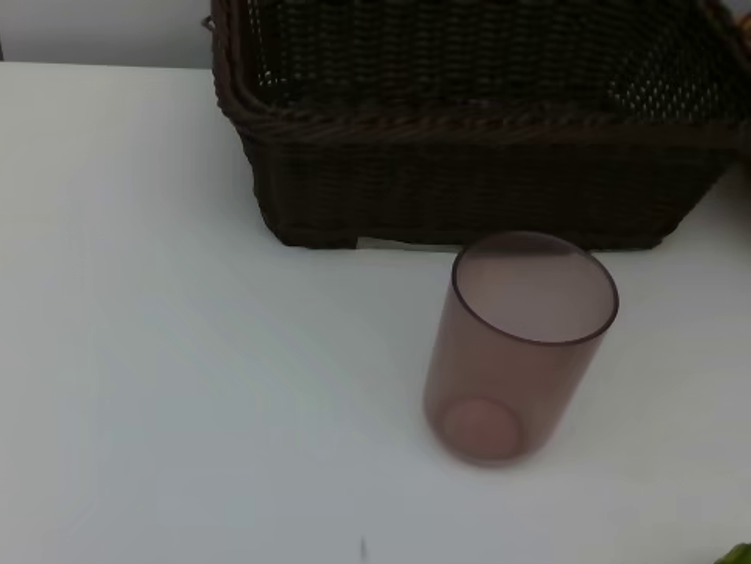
In photo terms, if a rope tied to the mauve cup is pulled leftwards, does the mauve cup move toward the centre or away from the centre? Answer in JSON. Answer: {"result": "toward the centre"}
Gust hitting the mauve cup on its outward-facing side: would it move right or left in the photo? Answer in JSON. Answer: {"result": "left"}
